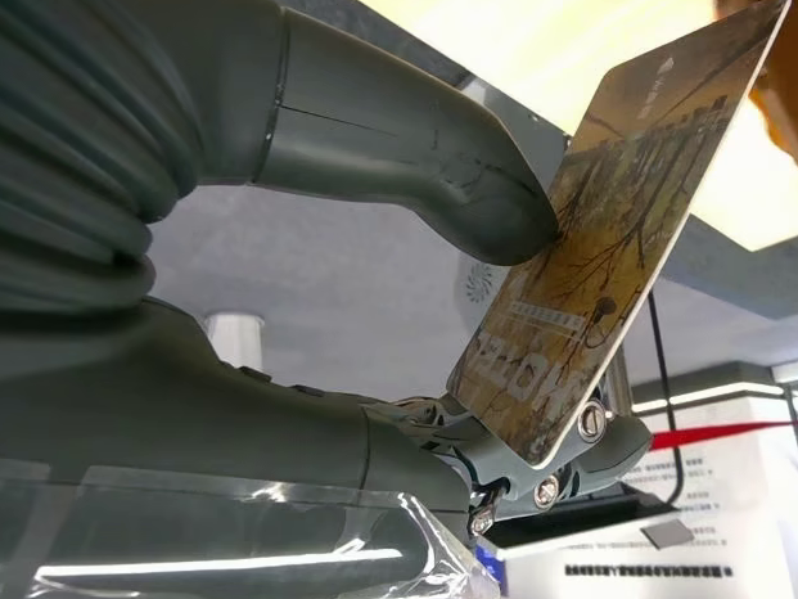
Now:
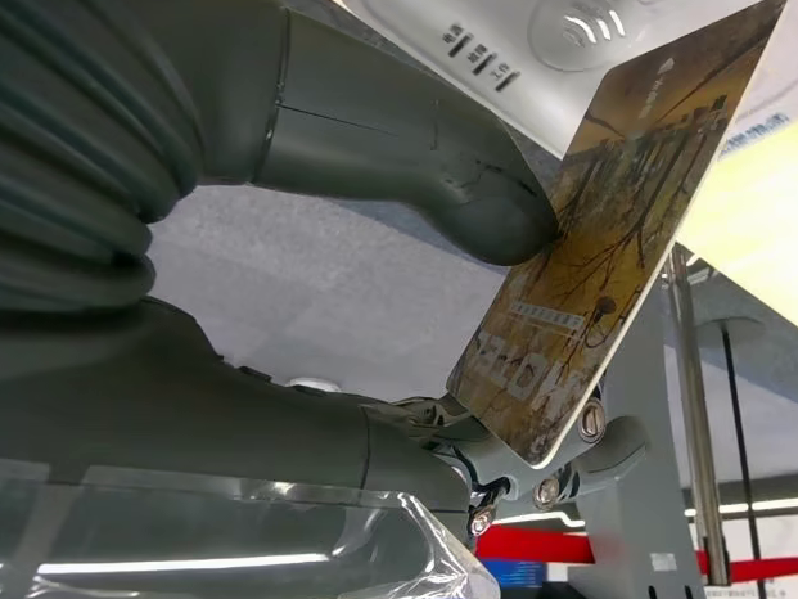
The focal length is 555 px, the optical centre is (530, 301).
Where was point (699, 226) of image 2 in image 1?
[467, 40]
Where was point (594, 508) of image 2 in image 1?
hidden
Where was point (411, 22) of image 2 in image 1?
out of view
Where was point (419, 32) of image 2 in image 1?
out of view
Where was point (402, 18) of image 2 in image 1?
out of view
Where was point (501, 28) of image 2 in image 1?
out of view
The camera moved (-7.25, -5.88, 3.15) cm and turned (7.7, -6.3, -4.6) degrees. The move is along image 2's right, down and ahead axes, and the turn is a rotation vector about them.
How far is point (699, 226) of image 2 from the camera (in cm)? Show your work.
In image 1: (467, 40)
Lens distortion: small
With the camera's turn undone = (467, 40) rotated by (-7.7, 6.3, 4.6) degrees = (547, 126)
Parallax in x = 547 − 699 = -152 px
Pixels from centre = 547 − 530 = 17 px
Depth = (focal length × move right − pixels from centre × move ahead) ÷ parallax = (555 × (-7.25) − 17 × 3.15) ÷ (-152) = (-4023.75 − 53.55) ÷ (-152) = -4077.3 ÷ (-152) = 26.8 cm
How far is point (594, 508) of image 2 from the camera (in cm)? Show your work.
In image 1: hidden, so can't triangulate
Depth ≈ 103.5 cm
